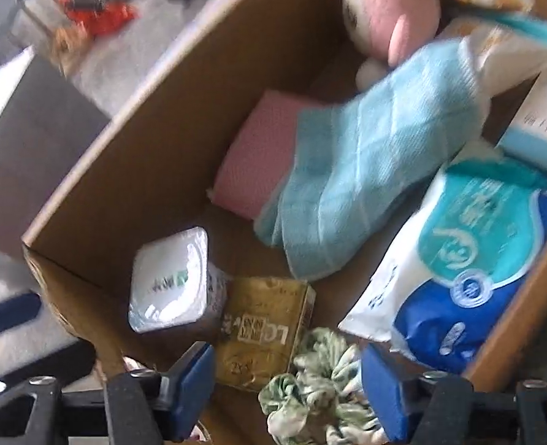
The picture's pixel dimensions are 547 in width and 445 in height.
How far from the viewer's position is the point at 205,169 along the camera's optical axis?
382 mm

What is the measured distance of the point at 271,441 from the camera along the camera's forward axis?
0.273 meters

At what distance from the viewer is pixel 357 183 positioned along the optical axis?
300 millimetres

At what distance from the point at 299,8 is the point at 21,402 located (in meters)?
0.389

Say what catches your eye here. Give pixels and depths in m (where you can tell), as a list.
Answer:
- cardboard box (170, 117): 0.352 m
- towel (366, 166): 0.299 m
- plush toy (393, 19): 0.341 m
- scrunchie (323, 399)

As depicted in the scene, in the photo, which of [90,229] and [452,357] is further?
[90,229]

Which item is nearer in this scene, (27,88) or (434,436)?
(434,436)

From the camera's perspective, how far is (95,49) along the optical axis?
197.6cm

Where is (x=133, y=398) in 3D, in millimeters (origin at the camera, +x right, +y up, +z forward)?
(-27, -34, 82)

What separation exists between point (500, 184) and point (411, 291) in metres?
0.088

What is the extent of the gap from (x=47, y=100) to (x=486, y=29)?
125.6 centimetres

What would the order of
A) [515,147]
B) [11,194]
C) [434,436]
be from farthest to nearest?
[11,194] > [515,147] > [434,436]

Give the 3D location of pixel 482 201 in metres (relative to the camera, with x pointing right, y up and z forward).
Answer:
(0.125, 0.014, 0.257)

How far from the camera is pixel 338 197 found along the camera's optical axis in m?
0.306

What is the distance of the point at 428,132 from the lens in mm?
276

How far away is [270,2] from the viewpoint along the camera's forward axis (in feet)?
1.222

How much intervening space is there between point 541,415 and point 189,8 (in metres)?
1.893

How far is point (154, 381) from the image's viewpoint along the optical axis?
3.64 inches
